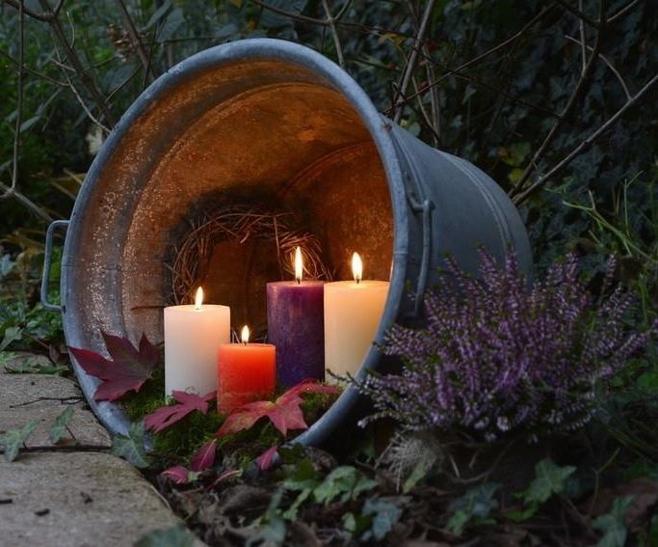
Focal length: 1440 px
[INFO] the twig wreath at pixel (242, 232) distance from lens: 1.88 m
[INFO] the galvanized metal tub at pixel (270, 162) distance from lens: 1.86 m
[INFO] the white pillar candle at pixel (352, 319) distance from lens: 1.61 m
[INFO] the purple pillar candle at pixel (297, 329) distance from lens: 1.72 m
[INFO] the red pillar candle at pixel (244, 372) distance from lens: 1.62 m
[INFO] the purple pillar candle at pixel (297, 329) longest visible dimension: 0.12 m
